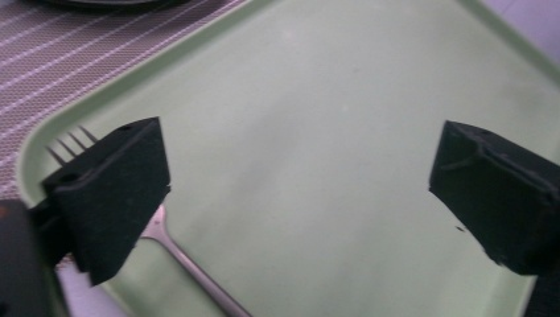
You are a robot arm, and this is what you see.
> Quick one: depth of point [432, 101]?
Estimated at 22.9 cm.
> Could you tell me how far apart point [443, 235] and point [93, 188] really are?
Best guess: 20.0 cm.
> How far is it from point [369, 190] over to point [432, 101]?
It's about 10.3 cm.
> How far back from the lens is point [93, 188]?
6.1 cm from the camera.
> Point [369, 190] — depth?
18.6 cm, roughly.
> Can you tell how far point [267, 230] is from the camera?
16.2 cm or so.
